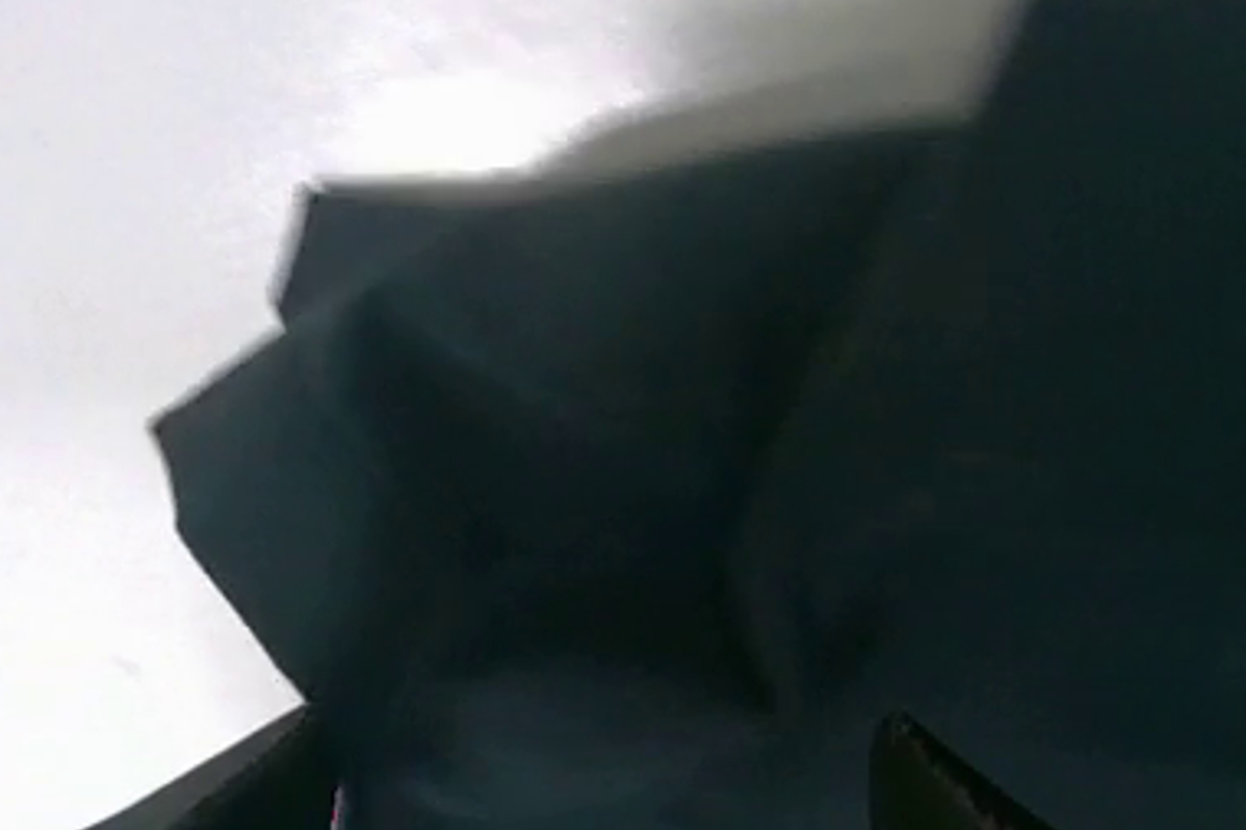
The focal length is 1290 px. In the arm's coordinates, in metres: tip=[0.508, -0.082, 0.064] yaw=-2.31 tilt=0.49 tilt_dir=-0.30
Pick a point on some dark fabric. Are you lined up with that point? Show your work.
Dark fabric: at (1195, 428)
Spot straight below the gripper: (662, 591)
Offset right in the picture: about 0.066 m
Offset up in the picture: about 0.028 m
Picture right, in the arm's axes = (cos(yaw), sin(yaw)) = (cos(-2.31), sin(-2.31)) = (-0.674, -0.739)
Picture up, in the arm's axes = (-sin(yaw), cos(yaw)) = (0.739, -0.674)
Move = offset right * picture right + offset up * picture up = 0.066 * (-0.674, -0.739) + 0.028 * (0.739, -0.674) = (-0.024, -0.068) m
Goal = tip + move = (0.508, -0.082) + (-0.024, -0.068) = (0.484, -0.150) m
Distance to move = sqrt((-0.024)^2 + (-0.068)^2) = 0.072 m
Lined up (within 0.02 m)? 0.072 >= 0.02, so no
